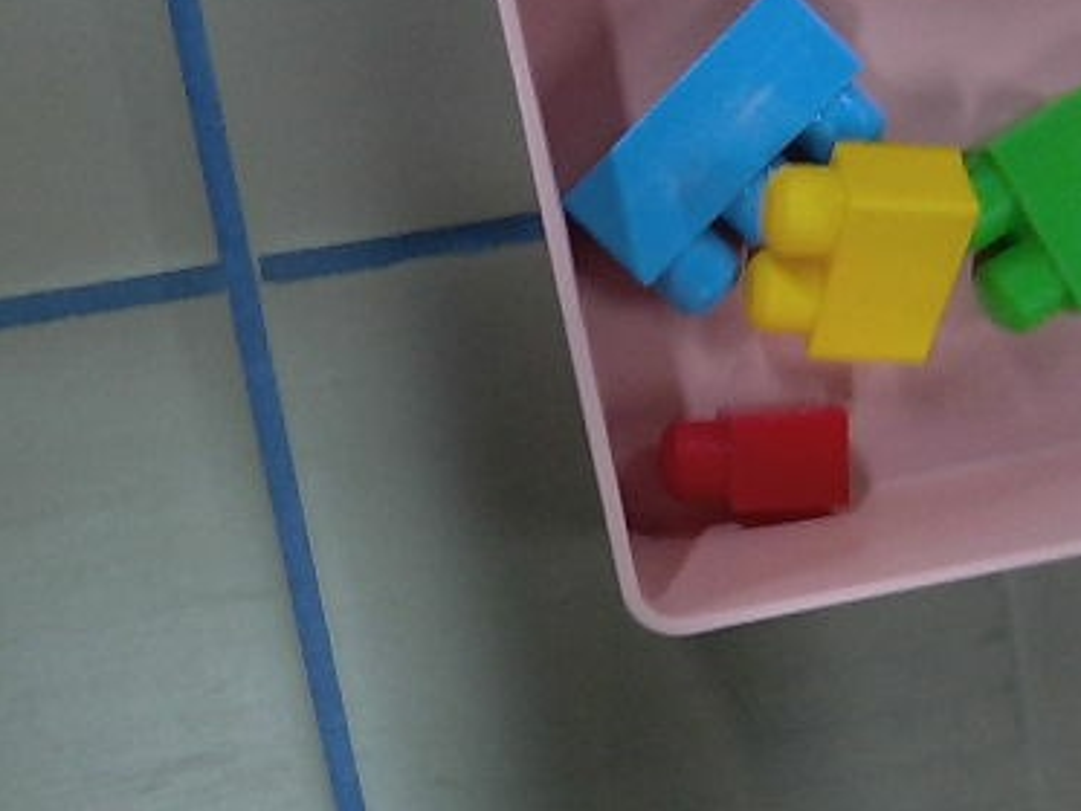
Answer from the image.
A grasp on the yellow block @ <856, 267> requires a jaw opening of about 61 millimeters.
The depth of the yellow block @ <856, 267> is 408 millimeters.
